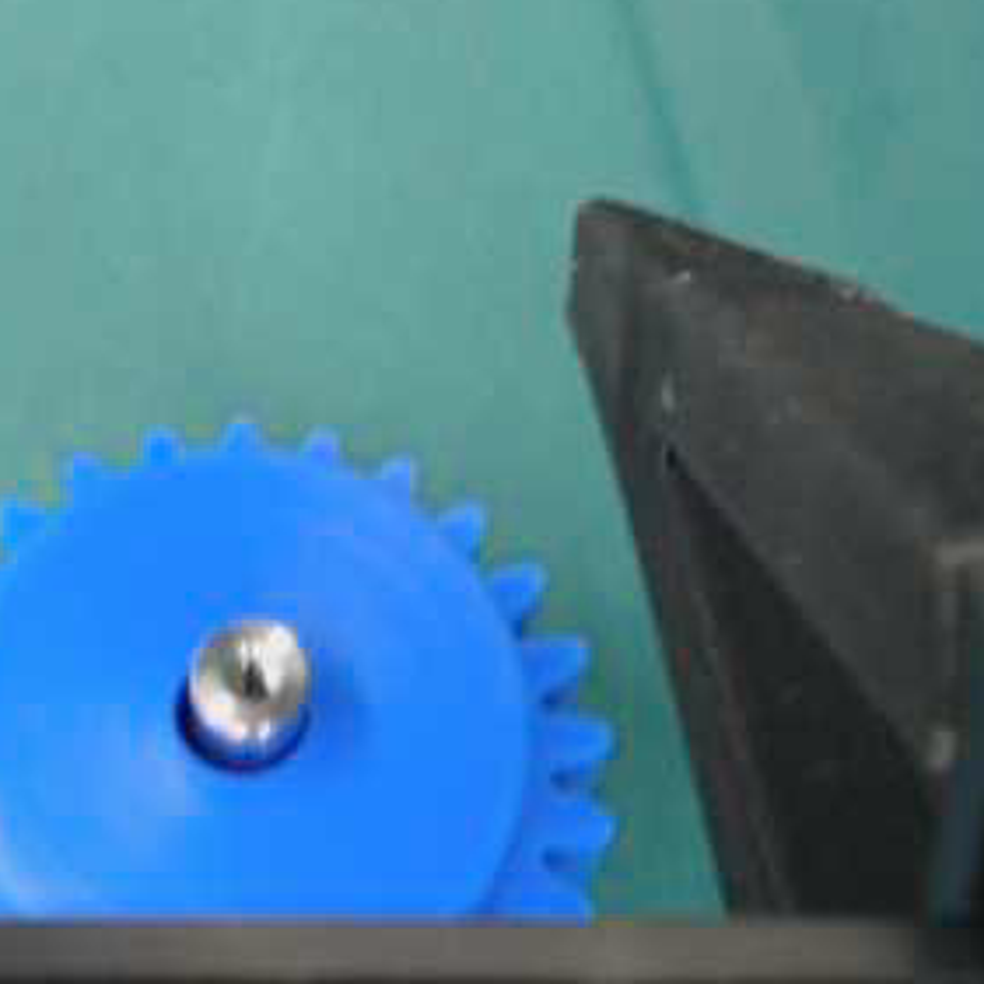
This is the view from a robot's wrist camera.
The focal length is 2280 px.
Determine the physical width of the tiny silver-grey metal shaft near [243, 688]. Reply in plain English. 1.2 cm or so.
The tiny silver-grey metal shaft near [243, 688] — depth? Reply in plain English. It's roughly 22.4 cm from the lens.
